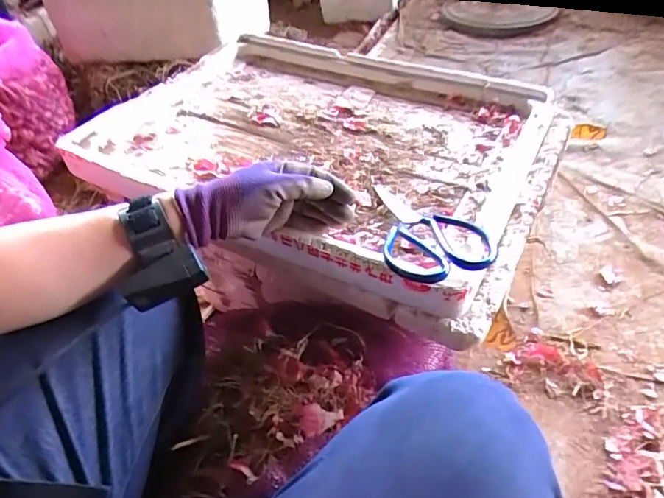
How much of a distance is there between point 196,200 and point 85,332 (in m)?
0.150

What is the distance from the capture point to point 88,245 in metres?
0.399

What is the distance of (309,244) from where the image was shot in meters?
0.476

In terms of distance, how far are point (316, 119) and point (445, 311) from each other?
0.349m

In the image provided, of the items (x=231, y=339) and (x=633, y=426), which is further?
(x=633, y=426)

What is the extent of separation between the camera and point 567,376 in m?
0.749

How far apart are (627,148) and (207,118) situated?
40.96 inches

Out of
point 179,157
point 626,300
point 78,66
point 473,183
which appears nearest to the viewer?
point 473,183

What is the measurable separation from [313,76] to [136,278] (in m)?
0.464

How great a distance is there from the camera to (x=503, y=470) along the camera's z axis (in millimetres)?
275

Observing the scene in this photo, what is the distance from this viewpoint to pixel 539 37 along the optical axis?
1.666m

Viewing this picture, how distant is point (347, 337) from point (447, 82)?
412 millimetres

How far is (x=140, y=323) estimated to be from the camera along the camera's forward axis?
0.449 meters

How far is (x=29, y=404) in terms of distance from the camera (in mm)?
384

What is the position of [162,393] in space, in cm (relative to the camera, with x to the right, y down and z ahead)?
(-17.0, 14.5, 47.2)

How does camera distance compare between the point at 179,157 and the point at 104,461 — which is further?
the point at 179,157

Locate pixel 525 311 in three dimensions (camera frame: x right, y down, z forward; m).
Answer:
(0.349, 0.112, 0.851)

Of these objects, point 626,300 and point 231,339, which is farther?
point 626,300

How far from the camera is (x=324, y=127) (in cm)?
65.6

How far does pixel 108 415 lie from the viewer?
41.6 cm

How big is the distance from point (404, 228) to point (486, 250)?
8.6 cm

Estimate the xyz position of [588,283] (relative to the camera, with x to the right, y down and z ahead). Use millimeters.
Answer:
(480, 65, 883)

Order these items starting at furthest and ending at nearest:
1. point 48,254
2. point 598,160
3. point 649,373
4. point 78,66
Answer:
point 78,66
point 598,160
point 649,373
point 48,254
